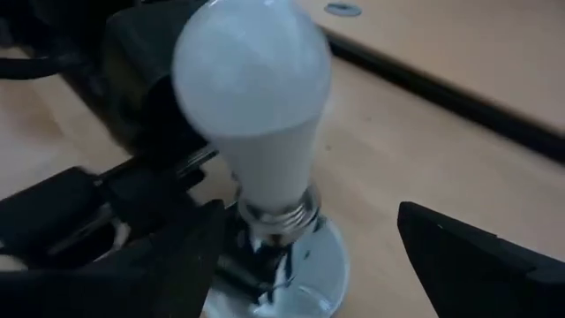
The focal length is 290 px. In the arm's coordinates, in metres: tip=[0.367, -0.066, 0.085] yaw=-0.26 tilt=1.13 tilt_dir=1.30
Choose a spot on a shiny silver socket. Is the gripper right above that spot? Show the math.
Shiny silver socket: pixel (281, 217)
Spot straight below the gripper: (300, 296)
Error right in the image ≈ -0.011 m
Error up in the image ≈ 0.016 m
Image right, in the arm's axes = (cos(yaw), sin(yaw)) = (cos(-0.26), sin(-0.26)) = (0.966, -0.257)
Image up, in the arm's axes = (-sin(yaw), cos(yaw)) = (0.257, 0.966)
Move = error right · image right + error up · image up = -0.011 · (0.966, -0.257) + 0.016 · (0.257, 0.966) = (-0.007, 0.018) m
New position = tip + move = (0.367, -0.066) + (-0.007, 0.018) = (0.360, -0.048) m
Length of the move = √((-0.007)² + 0.018²) = 0.019 m
Lined up (within 0.02 m)? 0.019 < 0.02, so yes
